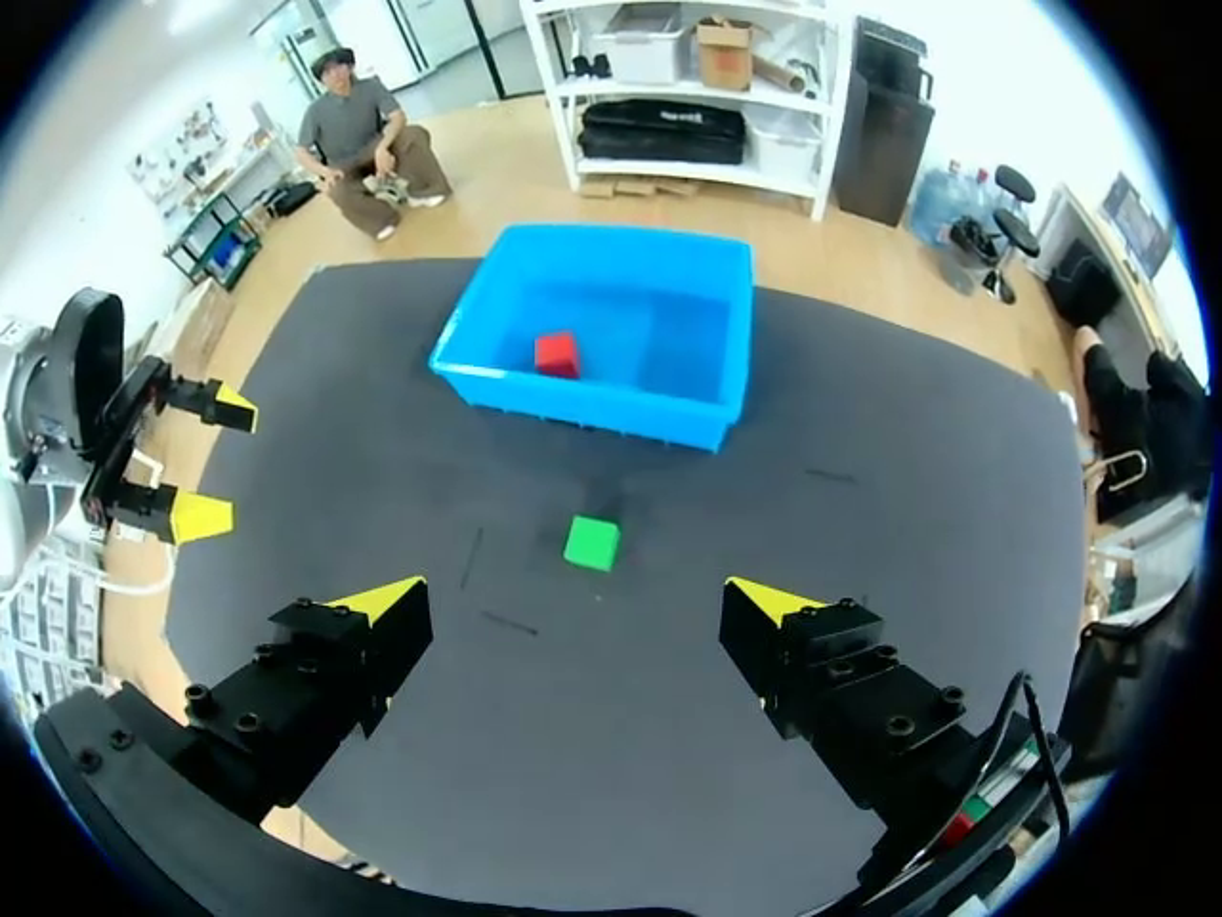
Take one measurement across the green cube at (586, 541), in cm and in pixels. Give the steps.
Real size ≈ 3.1 cm
Endpoints: (568, 538), (615, 548)
Size in pixels = √((615 − 568)² + (548 − 538)²) = 48 px
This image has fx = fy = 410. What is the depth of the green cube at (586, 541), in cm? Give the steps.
Distance = focal length × real size / size in pixels = 410 × 3.1 / 48 = 26.5 cm
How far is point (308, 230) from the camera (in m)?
2.128
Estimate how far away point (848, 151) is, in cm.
111.2
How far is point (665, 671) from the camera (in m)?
0.244
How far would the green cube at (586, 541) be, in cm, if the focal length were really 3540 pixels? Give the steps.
Distance = focal length × real size / size in pixels = 3540 × 3.1 / 48 = 228.6 cm
